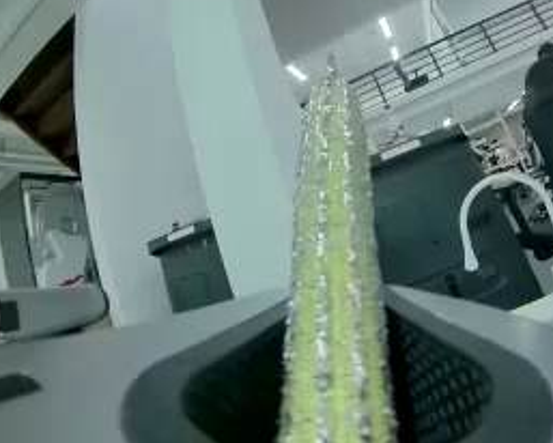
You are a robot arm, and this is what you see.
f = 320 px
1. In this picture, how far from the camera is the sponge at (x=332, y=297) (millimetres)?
78 mm from the camera.
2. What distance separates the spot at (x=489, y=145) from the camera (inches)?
Maybe 192.3 in.
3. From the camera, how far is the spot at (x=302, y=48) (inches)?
231.9 in from the camera.
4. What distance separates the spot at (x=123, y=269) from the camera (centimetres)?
Close to 144.3 cm.
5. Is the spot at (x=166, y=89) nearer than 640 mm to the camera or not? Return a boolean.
False
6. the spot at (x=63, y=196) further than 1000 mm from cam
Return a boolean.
True
